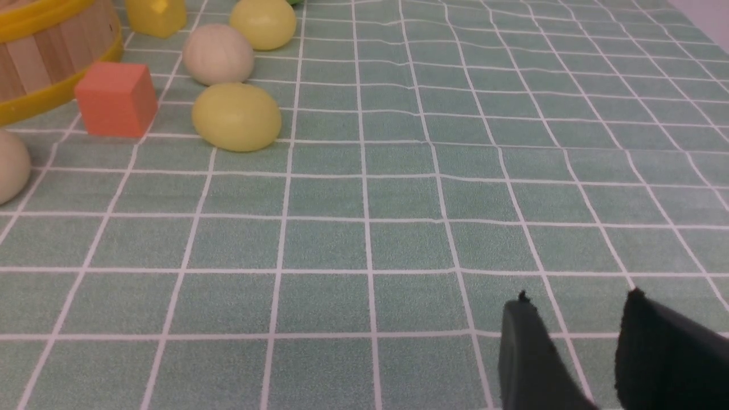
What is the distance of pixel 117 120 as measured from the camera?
33.5cm

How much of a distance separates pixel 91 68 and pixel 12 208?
0.336ft

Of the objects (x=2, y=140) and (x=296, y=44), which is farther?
(x=296, y=44)

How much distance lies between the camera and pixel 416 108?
1.306 feet

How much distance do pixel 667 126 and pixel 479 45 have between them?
0.177 metres

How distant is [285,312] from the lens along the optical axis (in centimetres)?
25.4

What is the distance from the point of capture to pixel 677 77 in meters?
0.461

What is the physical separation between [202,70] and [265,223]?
154 mm

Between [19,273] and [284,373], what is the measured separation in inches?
5.75

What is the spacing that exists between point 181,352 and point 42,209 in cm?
13.3

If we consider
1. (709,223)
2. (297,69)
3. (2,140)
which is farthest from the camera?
(297,69)

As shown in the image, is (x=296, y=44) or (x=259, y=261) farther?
(x=296, y=44)

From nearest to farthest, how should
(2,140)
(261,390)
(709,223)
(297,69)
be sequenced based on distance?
(261,390) < (2,140) < (709,223) < (297,69)

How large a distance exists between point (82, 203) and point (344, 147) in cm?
16.2

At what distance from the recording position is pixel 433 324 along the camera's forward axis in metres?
0.255

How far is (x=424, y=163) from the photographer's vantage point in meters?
0.349

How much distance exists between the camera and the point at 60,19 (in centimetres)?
34.0

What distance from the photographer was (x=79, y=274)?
0.858ft

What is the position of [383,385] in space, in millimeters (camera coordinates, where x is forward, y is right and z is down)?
(230, 4, 76)

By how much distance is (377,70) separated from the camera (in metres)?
0.436

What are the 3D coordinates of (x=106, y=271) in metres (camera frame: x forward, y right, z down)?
(0.264, -0.136, 0.029)

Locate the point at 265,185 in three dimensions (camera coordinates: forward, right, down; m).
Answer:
(0.320, -0.068, -0.018)

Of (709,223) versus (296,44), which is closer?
(709,223)
